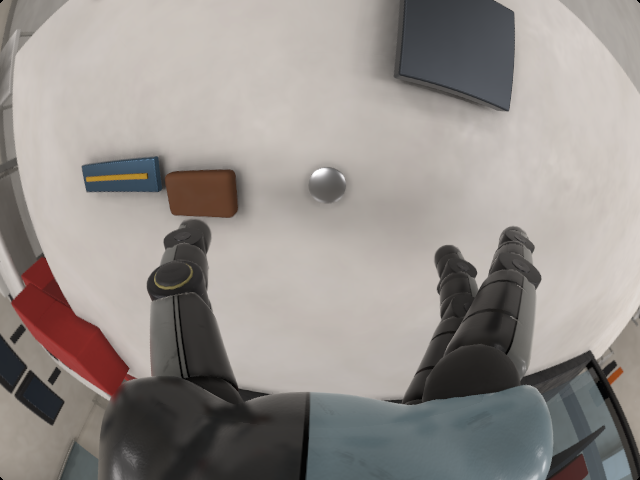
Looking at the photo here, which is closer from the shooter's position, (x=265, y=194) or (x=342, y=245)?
(x=265, y=194)

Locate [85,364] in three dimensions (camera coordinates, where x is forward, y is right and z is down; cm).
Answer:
(42.0, -74.3, 39.4)

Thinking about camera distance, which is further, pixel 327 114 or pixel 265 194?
pixel 265 194

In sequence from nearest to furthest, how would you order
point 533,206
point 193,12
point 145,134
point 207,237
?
point 207,237
point 193,12
point 145,134
point 533,206

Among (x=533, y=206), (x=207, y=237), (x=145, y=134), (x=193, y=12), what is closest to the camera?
(x=207, y=237)

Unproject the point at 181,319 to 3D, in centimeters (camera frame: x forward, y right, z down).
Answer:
(7.4, -5.0, 2.9)

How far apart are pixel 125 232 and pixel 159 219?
10.0 centimetres

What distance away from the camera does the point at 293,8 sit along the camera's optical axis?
0.576 ft

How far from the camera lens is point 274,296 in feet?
1.219

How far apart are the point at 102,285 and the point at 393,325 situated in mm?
662

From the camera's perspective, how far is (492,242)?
30.6cm

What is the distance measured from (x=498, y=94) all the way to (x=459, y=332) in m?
0.270

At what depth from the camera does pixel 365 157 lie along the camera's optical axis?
0.262 meters

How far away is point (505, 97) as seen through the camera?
176 millimetres

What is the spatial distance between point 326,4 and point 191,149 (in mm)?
240

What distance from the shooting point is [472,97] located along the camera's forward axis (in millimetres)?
186

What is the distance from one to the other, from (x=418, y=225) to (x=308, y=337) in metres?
0.279

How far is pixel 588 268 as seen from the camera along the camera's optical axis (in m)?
0.324

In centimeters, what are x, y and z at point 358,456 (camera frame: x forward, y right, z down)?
(1.9, 0.4, 2.5)

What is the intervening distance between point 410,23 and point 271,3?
0.154 metres

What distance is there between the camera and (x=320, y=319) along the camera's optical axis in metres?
0.393

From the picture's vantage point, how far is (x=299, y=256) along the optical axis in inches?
13.06

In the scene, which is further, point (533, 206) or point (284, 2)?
point (533, 206)
